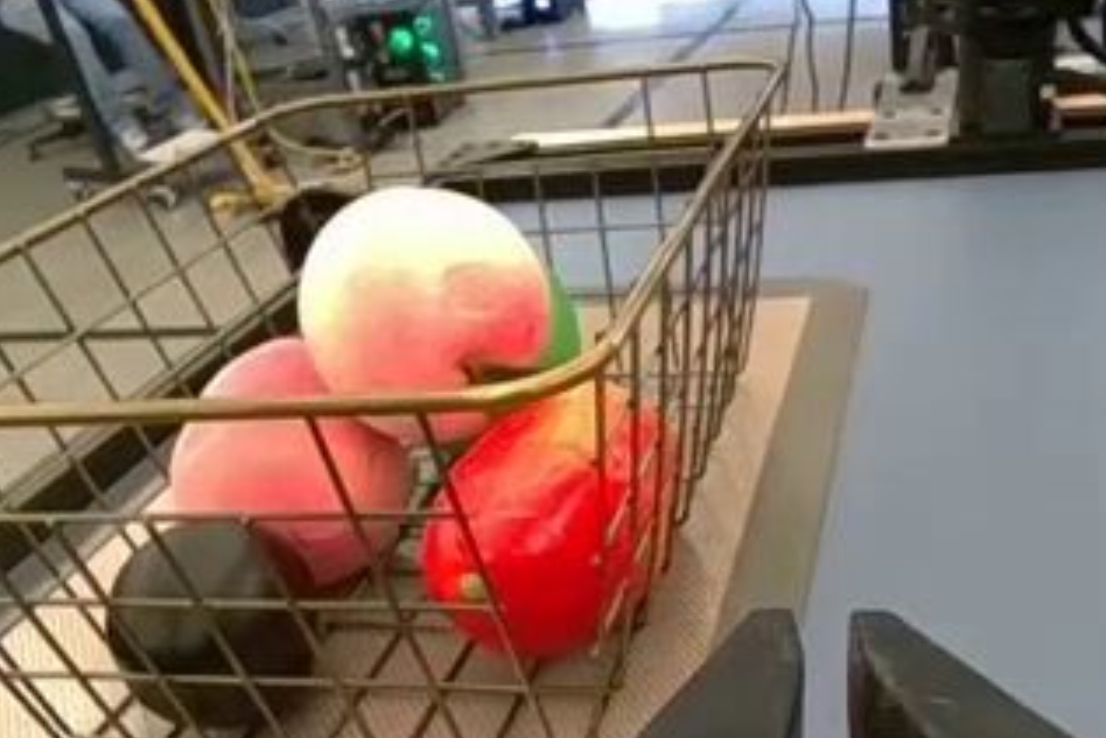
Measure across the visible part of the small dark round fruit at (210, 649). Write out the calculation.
Physical span ≈ 5.9 cm
Endpoints: (210, 522), (210, 729)
Span in pixels = 729 - 522 = 207 px
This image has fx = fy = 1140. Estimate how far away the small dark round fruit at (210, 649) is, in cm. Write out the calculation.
Distance from the camera = focal length · physical span / span in pixels = 1140 · 5.9 / 207 = 32.5 cm
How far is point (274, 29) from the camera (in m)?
4.49
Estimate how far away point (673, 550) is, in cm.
39.0
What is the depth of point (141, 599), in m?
0.30
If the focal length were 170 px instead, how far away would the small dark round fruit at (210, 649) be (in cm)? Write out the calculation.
Distance from the camera = focal length · physical span / span in pixels = 170 · 5.9 / 207 = 4.8 cm
